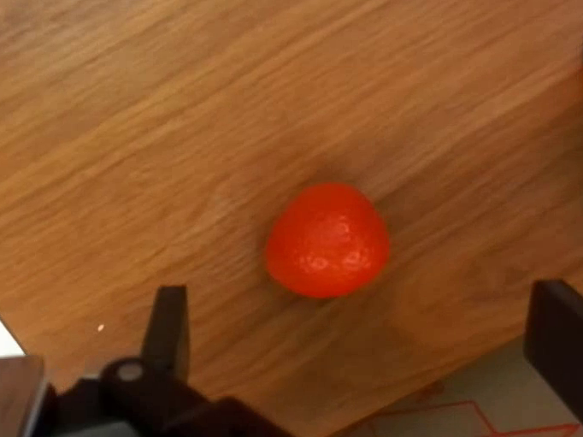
Operator: For the ball near (328,240), is its width over 3cm? (Y/N)
Robot: Y
Operator: Camera distance of the ball near (328,240) (centimeters)?
Robot: roughly 22.5cm
